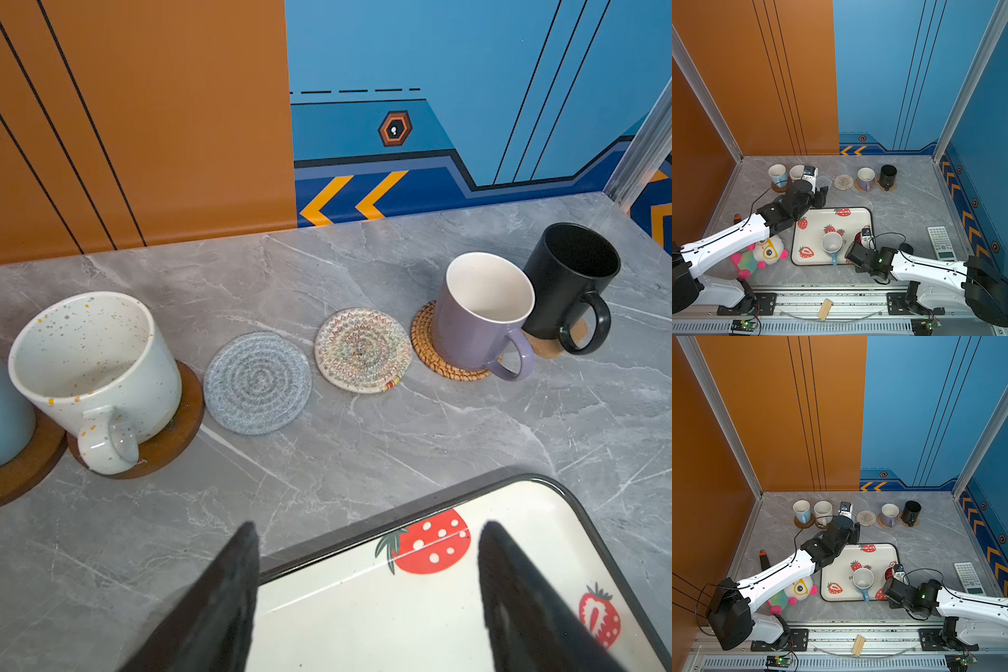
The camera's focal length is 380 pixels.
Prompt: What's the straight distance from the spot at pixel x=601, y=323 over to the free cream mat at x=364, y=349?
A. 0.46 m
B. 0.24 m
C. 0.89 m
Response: B

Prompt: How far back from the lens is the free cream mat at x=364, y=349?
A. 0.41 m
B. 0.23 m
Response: A

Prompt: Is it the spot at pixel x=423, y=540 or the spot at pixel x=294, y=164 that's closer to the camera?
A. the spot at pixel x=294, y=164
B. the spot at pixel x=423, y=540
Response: B

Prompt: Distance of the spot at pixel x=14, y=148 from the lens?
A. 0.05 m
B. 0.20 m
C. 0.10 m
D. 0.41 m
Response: D

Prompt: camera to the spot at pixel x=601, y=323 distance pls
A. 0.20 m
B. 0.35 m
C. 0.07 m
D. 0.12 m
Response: B

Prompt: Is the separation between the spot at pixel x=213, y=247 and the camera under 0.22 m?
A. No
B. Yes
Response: A

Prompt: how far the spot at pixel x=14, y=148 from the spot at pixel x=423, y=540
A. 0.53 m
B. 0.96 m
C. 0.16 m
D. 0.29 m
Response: A

